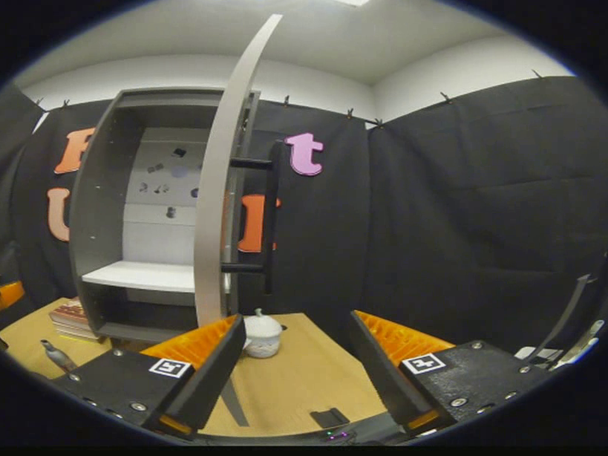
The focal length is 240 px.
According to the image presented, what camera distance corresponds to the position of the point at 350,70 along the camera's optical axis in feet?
6.24

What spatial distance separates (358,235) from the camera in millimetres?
1157

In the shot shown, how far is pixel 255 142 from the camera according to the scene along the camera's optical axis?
1051 millimetres

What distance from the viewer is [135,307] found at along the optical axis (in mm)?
621

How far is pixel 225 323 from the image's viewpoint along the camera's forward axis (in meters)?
0.13

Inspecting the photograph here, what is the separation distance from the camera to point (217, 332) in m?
0.12

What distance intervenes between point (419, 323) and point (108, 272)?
3.636ft

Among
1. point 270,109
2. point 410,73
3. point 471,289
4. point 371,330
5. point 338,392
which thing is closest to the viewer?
point 371,330

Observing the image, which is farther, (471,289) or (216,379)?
(471,289)

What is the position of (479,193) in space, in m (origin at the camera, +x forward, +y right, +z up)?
(0.690, 0.653, 0.140)

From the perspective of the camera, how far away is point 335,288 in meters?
1.09

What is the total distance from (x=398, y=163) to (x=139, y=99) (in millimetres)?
1115

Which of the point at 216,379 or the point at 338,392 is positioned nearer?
the point at 216,379

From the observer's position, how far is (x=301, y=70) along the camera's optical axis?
5.907 feet

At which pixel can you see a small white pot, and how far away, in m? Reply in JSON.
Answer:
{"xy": [263, 334], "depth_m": 0.582}

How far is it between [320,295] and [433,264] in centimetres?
53.4

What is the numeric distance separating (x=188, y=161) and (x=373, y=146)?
1.00 m

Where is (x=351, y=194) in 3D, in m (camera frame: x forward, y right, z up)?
(1.166, 0.241, 0.188)
